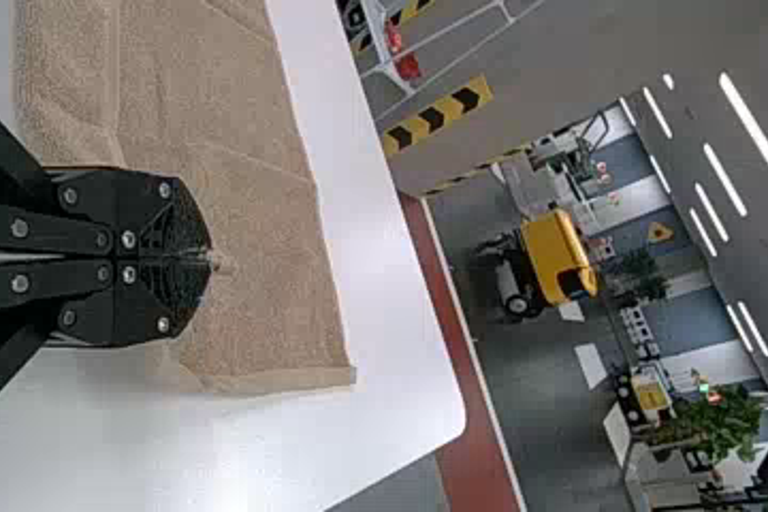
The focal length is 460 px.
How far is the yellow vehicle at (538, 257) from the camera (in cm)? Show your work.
True span ≈ 74.5 cm
Edges: (526, 222), (554, 305)
Apparent span = √((554 - 526)² + (305 - 222)²) = 88 px
Distance = focal length · true span / apparent span = 460 · 74.5 / 88 = 389.4 cm
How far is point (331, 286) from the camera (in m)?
0.442
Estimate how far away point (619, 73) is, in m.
2.300
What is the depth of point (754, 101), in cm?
481.5
